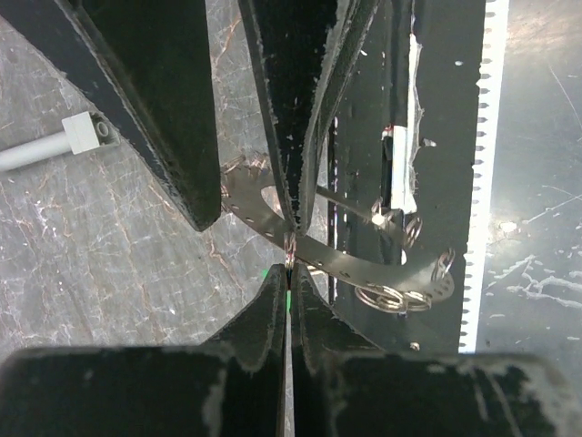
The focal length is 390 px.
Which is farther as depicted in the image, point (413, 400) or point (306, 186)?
point (306, 186)

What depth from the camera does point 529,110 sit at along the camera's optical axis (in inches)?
11.70

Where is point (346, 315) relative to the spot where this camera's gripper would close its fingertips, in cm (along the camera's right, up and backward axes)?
(5.3, -7.1, -21.6)

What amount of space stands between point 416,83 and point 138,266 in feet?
1.022

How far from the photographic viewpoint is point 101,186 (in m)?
0.387

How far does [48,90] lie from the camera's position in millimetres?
374

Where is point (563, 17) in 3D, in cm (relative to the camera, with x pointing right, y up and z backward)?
(19.6, 14.5, -28.0)

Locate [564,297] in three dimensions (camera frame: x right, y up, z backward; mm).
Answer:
(227, -66, -322)

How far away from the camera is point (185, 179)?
4.08 inches

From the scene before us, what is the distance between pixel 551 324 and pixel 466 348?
0.238ft

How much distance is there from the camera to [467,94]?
0.993 feet

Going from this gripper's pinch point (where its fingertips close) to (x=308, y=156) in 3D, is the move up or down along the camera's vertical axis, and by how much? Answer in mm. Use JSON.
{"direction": "up", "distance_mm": 33}

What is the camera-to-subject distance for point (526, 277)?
0.325 meters

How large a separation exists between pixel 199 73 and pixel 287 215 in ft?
0.153

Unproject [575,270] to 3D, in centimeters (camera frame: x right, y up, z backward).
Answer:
(23.2, -4.3, -31.6)

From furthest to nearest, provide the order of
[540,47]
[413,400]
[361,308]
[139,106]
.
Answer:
[361,308]
[540,47]
[139,106]
[413,400]

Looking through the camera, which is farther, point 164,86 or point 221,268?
point 221,268

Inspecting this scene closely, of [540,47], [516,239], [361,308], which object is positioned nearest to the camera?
[540,47]

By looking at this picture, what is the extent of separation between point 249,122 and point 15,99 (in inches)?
9.44

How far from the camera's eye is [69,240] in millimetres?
410

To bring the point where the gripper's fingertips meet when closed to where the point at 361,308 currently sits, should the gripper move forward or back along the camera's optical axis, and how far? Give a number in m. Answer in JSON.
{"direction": "forward", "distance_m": 0.210}

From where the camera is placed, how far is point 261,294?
0.350 ft

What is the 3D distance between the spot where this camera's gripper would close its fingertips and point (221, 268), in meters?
0.244

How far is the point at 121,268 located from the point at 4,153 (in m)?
0.153

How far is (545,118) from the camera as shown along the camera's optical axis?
0.972 feet

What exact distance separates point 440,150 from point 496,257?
0.102 meters

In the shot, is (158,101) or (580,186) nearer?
(158,101)
